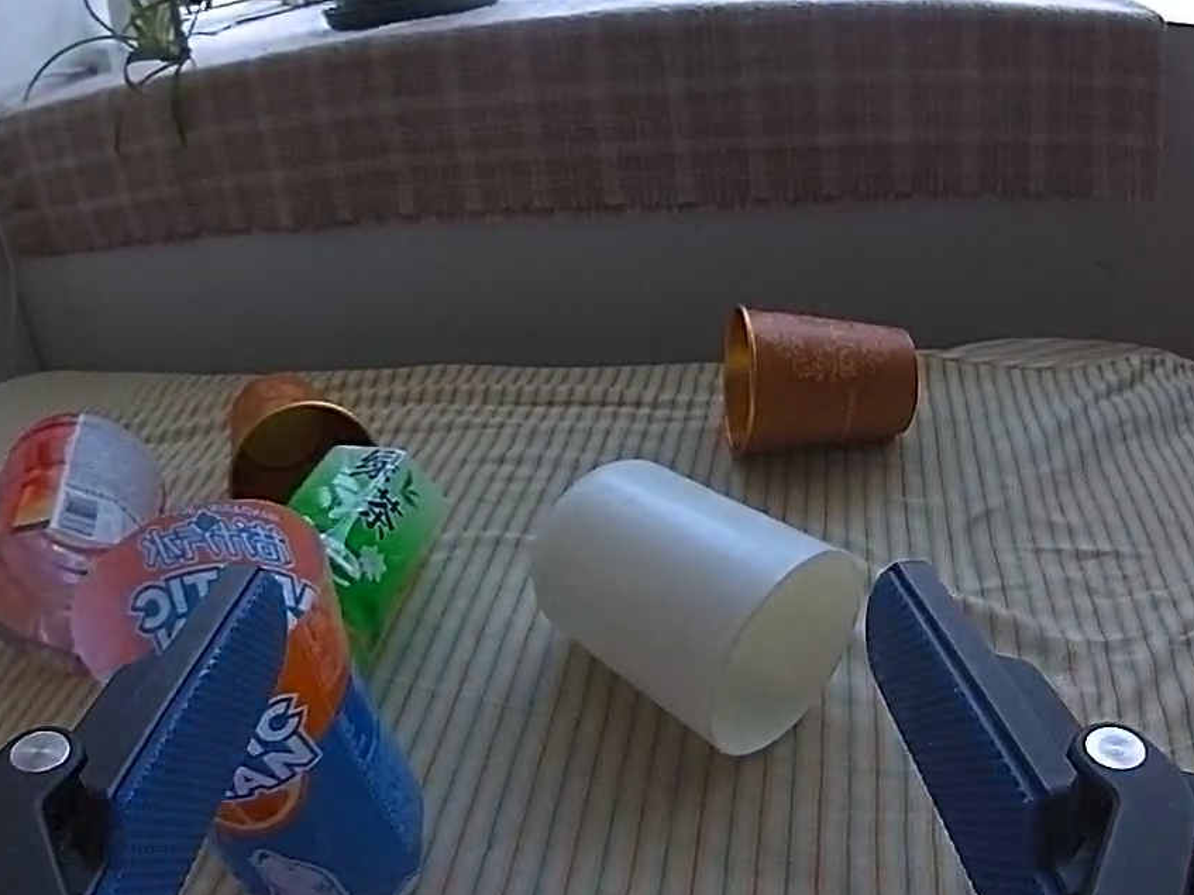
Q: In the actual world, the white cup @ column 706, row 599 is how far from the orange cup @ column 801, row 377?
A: Approximately 16.1 cm
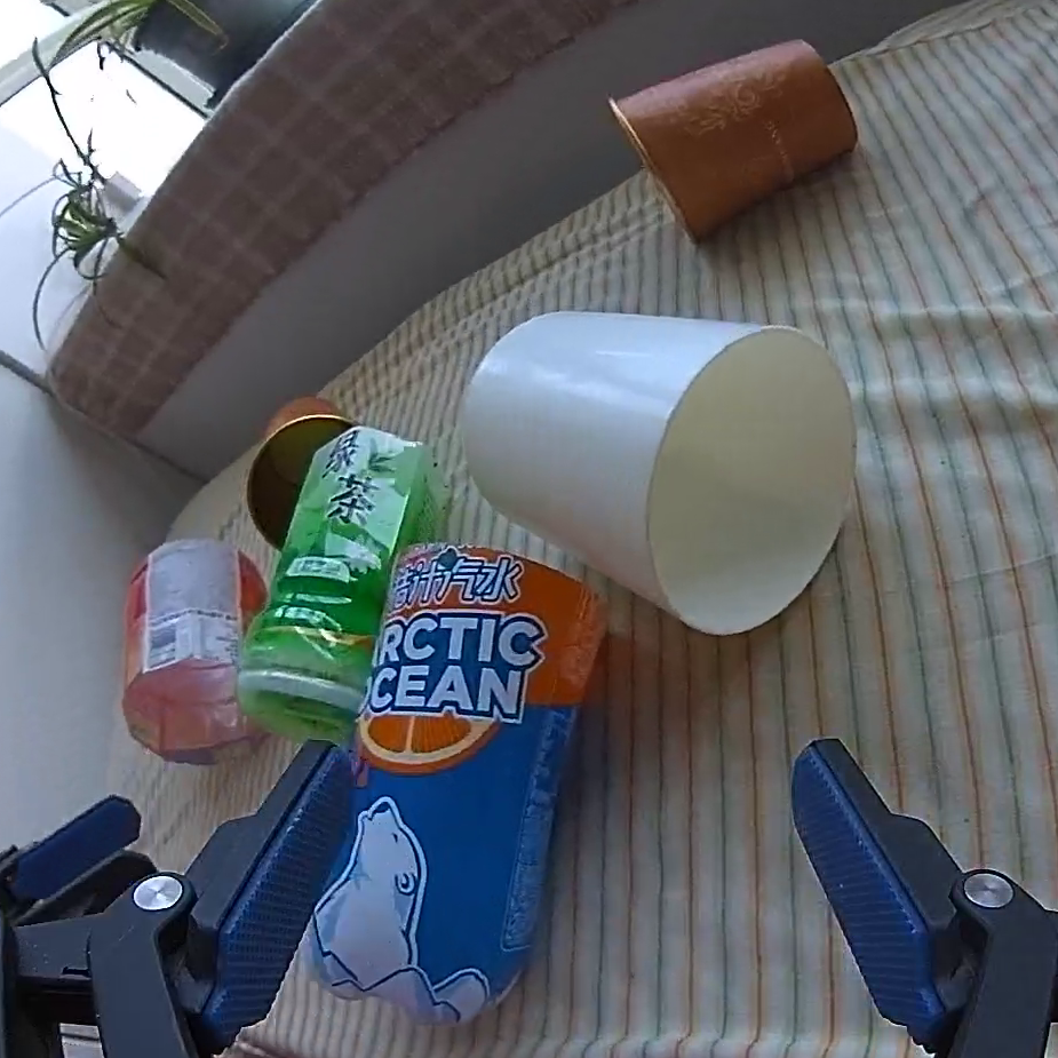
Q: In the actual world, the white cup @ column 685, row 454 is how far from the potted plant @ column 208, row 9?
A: Approximately 56.4 cm
